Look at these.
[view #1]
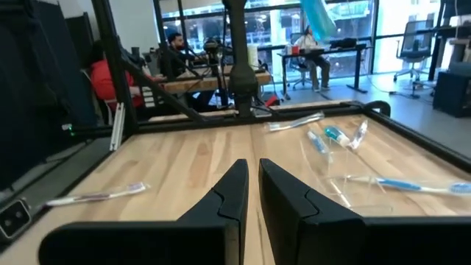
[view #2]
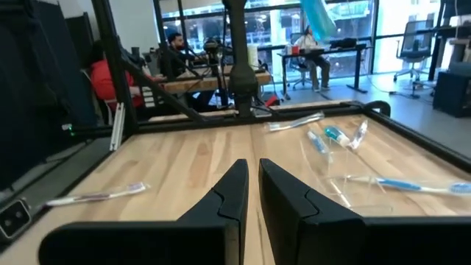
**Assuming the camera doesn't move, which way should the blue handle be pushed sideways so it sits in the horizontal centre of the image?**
left

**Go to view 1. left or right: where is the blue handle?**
right

